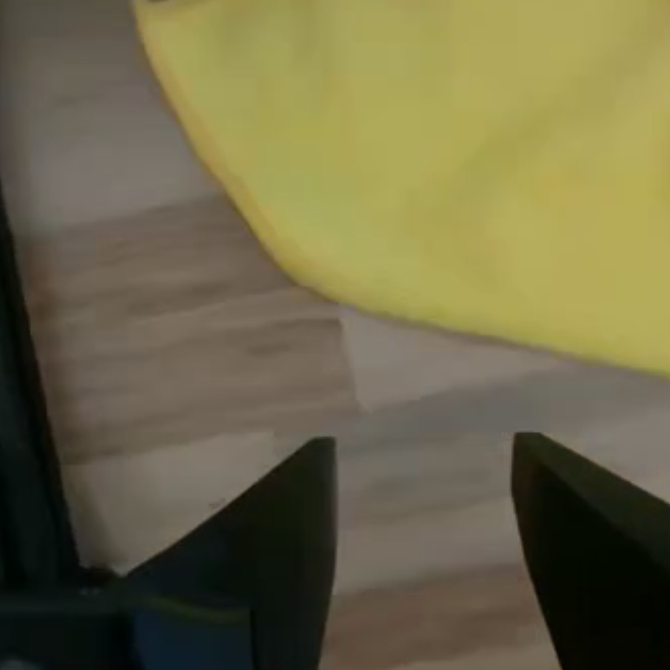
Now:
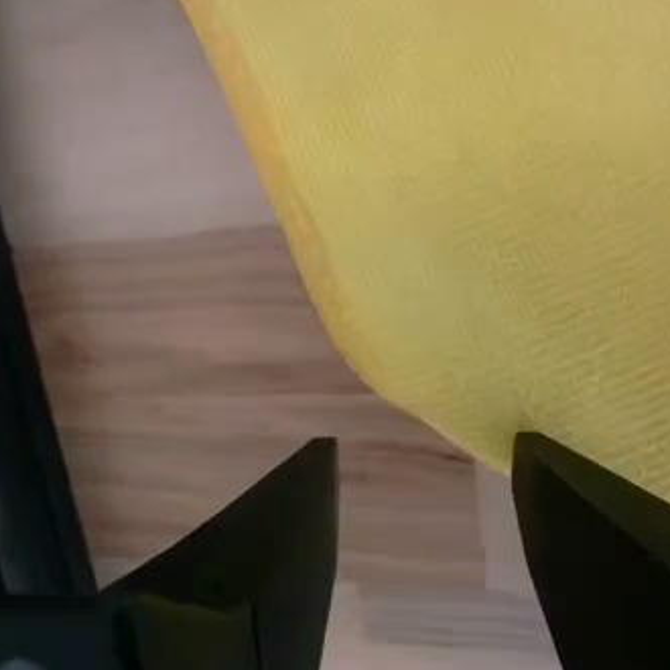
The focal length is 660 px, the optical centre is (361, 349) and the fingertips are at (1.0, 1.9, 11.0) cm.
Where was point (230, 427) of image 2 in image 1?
[175, 333]
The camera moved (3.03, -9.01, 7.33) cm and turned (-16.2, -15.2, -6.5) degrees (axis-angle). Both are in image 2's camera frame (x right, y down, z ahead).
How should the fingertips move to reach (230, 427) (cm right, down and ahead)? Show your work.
Same point in image 1: (175, 333)
Lens distortion: small
Without the rotation = (175, 333) rotated by (16.2, 15.2, 6.5) degrees = (365, 132)
Disparity in y = 132 - 427 = -295 px
Pixels from centre = 132 - 349 = -217 px
Depth = (focal length * move down - pixels from centre * move ahead) / disparity = (660 * (-9.01) - (-217) * 7.33) / (-295) = (-5946.6 - (-1590.61)) / (-295) = -4355.99 / (-295) = 14.8 cm
Right of the camera = (x - centre x) * depth / focal length = (230 - 361) * 14.8 / 660 = -2.9 cm
Down from the camera = (y - centre y) * depth / focal length = (427 - 349) * 14.8 / 660 = 1.7 cm
From the fingertips = (right, down, depth) - fingertips = (-2.9, 1.7, 14.8) - (1.0, 1.9, 11.0) = (-3.9, -0.2, 3.8) cm
Would closing now pinch that exact spot? no
